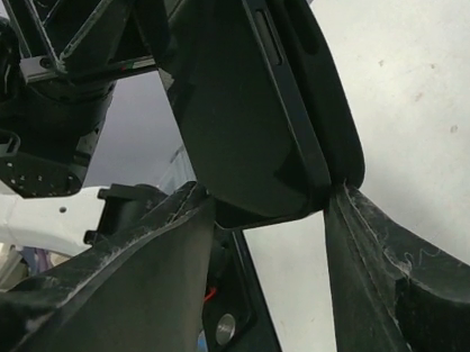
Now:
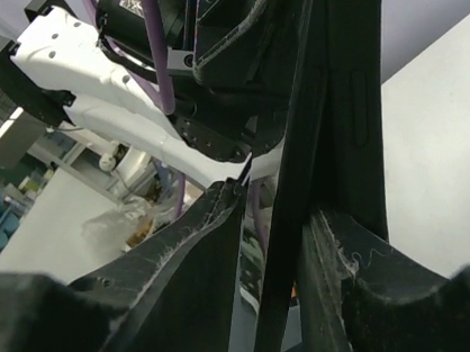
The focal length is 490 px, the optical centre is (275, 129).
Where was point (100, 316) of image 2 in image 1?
on the gripper
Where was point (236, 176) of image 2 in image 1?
[94, 228]
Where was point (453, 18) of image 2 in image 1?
hidden
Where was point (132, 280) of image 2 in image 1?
on the gripper
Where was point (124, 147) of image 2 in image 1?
out of view
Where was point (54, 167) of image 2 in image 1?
out of view
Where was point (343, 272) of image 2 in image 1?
on the gripper
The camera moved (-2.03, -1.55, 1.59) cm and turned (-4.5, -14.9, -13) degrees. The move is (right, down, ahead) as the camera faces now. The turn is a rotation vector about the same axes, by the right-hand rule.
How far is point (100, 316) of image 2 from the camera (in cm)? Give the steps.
Match in image 1: it moves with the camera, so can't triangulate
Depth by eye ≈ 4.2 cm
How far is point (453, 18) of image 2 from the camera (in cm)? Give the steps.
Match in image 1: hidden, so can't triangulate
Depth by eye ≈ 69.5 cm
